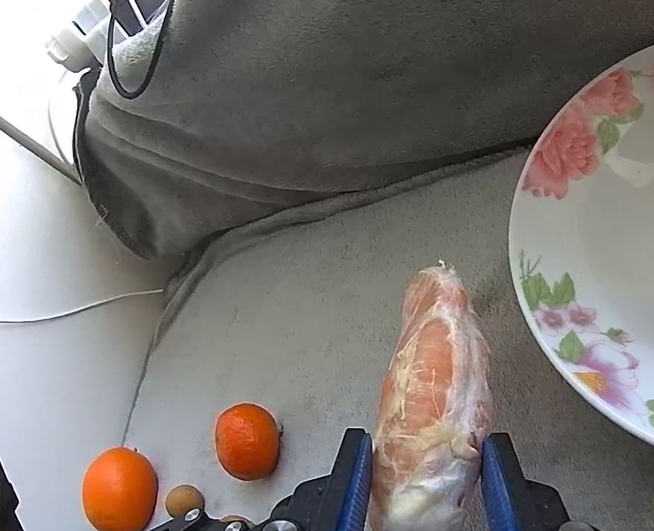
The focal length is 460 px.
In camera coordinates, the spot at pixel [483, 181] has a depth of 8.9 in.
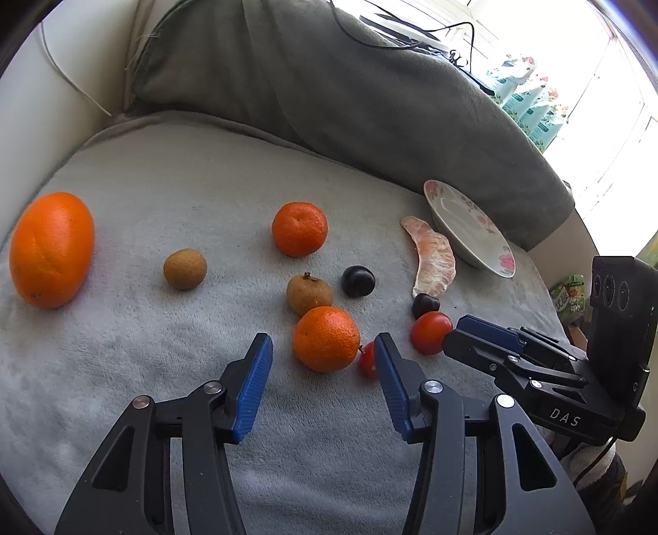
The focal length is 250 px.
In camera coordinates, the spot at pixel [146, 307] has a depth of 4.7 in.
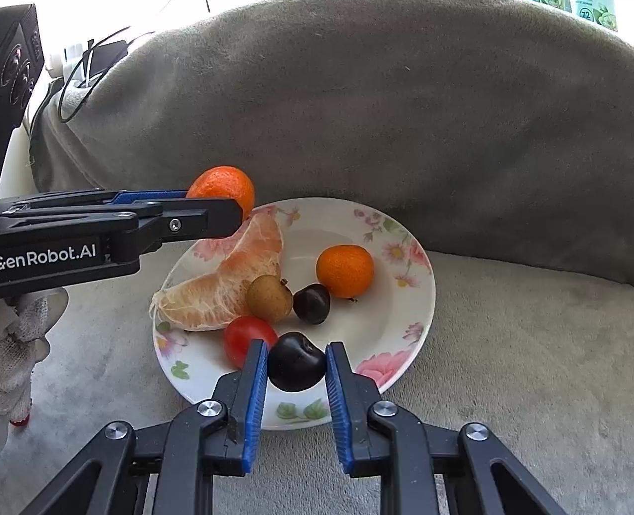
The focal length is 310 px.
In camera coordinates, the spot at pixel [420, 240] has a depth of 9.1 in.
